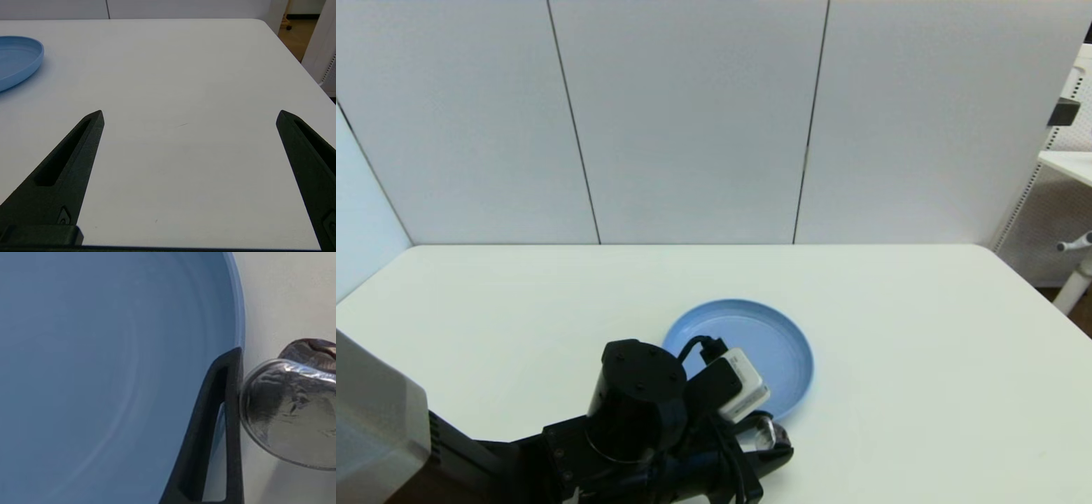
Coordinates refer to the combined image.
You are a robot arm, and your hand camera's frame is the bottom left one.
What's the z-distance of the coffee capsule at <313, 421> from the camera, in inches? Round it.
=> The coffee capsule at <313, 421> sits about 4 inches away.
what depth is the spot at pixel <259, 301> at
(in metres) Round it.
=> Roughly 0.17 metres from the viewpoint.
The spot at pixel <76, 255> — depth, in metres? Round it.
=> Somewhere near 0.19 metres.
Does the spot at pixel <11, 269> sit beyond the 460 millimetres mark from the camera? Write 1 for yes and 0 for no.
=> 0
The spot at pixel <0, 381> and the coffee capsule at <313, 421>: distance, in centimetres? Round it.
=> roughly 12 centimetres
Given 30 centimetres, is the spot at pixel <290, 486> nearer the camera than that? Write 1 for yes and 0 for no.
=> 1
